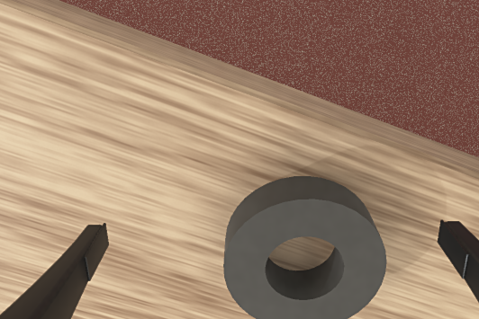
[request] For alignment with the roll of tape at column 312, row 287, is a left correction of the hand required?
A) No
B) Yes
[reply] A) No
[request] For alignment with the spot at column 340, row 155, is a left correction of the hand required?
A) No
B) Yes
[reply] A) No
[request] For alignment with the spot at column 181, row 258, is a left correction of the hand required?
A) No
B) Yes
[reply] B) Yes
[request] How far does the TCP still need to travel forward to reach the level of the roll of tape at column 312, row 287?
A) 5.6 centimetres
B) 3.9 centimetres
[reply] B) 3.9 centimetres
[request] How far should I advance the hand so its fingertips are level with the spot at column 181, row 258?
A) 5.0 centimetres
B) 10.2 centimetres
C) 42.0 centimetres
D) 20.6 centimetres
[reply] A) 5.0 centimetres
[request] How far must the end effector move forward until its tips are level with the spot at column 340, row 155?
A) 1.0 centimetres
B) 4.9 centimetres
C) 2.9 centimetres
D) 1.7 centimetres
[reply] B) 4.9 centimetres
